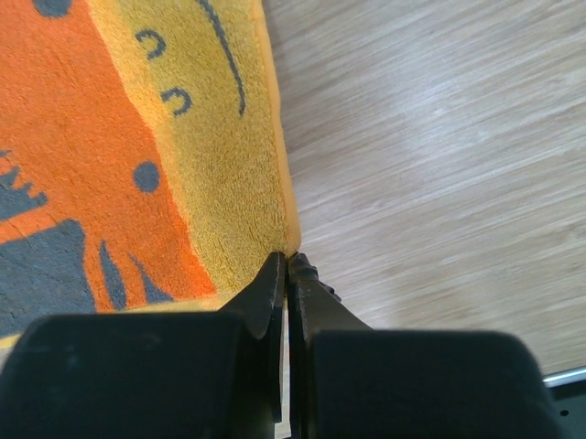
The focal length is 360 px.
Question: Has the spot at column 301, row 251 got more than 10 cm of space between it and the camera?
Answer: Yes.

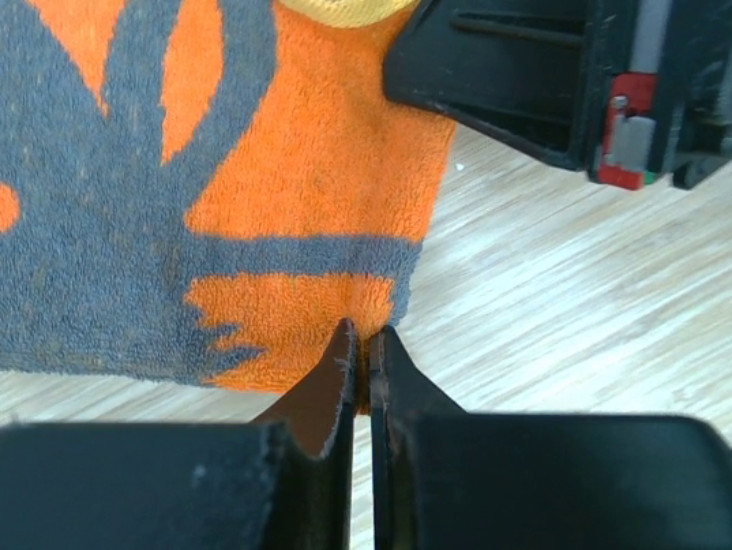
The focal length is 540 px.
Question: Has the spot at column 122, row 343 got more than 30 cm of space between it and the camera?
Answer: No.

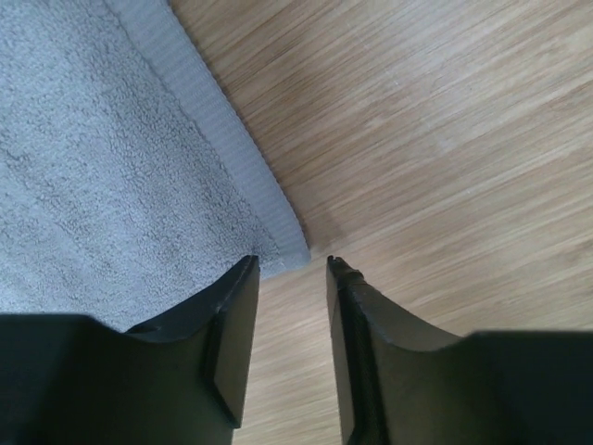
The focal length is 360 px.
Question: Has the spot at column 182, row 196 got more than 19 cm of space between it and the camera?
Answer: No.

